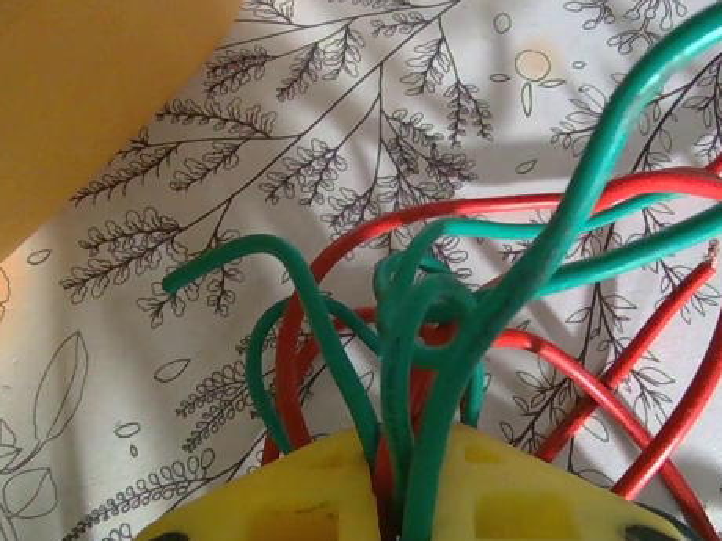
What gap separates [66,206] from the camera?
0.428 feet

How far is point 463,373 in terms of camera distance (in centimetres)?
6.7

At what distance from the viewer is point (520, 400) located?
12.1cm

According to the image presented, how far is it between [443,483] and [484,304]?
0.023 metres

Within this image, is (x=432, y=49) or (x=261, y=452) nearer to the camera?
(x=261, y=452)

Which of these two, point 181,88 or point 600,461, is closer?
point 600,461

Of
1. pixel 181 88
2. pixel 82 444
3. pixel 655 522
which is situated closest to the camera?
pixel 655 522

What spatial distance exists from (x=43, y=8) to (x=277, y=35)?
0.073 meters

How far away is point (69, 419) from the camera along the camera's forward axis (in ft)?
0.388

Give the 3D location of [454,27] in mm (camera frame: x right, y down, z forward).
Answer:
(23, -60, 146)

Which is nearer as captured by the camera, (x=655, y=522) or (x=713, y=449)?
(x=655, y=522)

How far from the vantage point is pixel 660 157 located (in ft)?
0.452

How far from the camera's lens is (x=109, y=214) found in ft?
0.427

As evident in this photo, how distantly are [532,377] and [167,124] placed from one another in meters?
0.096

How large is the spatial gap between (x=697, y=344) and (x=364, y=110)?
88 millimetres

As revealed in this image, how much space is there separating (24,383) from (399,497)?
8.3cm

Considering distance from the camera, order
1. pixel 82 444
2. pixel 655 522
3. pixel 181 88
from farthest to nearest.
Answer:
pixel 181 88
pixel 82 444
pixel 655 522

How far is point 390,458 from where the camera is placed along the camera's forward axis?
75 mm

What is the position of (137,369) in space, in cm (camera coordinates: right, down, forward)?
(-4.3, 1.9, 12.1)

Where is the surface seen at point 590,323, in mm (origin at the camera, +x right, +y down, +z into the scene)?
(48, 11, 126)

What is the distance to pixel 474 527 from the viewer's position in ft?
0.226

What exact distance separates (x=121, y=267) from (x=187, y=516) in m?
0.070

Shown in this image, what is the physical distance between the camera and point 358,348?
123 millimetres
